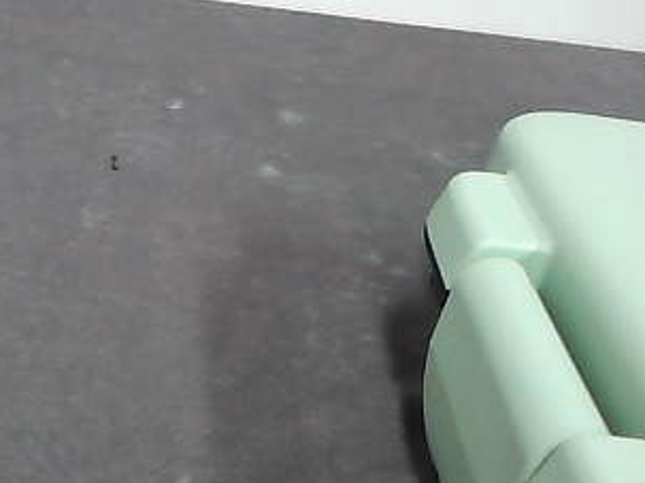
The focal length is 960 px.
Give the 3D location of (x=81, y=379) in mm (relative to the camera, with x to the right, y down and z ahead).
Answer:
(-80, 46, 315)

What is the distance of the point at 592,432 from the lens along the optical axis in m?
0.22

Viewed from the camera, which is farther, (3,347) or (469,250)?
(3,347)

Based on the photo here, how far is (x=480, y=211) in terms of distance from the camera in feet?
0.98

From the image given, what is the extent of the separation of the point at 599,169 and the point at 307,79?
0.30 metres

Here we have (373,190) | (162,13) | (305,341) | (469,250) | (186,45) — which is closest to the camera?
(469,250)

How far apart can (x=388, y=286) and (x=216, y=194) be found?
0.10 m

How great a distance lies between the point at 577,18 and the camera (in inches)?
29.34

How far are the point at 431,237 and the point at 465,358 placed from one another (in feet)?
0.19

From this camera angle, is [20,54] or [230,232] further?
[20,54]

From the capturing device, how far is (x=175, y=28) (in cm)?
63.2

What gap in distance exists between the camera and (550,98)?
63.7 cm

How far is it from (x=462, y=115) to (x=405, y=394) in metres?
0.28

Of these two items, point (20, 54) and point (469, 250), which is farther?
point (20, 54)

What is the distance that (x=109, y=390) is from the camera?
314 millimetres

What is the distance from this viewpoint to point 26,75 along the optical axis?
0.52 meters

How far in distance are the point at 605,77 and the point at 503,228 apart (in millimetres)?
436

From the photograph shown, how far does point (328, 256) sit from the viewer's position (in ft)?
1.37

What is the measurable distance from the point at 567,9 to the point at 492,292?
1.698 feet

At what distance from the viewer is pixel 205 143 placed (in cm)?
49.1

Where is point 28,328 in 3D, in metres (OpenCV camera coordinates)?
(-0.104, 0.031, 0.333)

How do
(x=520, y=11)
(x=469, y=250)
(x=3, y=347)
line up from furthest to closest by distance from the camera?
(x=520, y=11) → (x=3, y=347) → (x=469, y=250)

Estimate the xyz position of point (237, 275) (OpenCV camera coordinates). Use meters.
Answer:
(-0.034, 0.014, 0.390)
